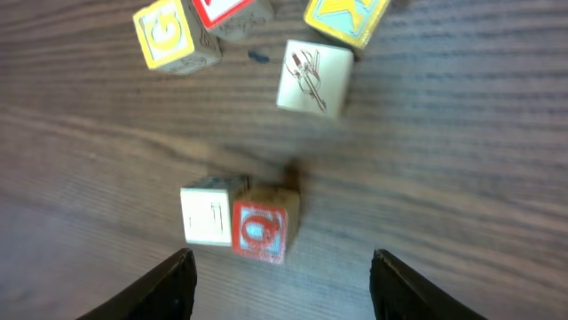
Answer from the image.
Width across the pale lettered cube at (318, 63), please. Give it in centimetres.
3.0 centimetres

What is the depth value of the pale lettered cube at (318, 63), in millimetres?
129 millimetres

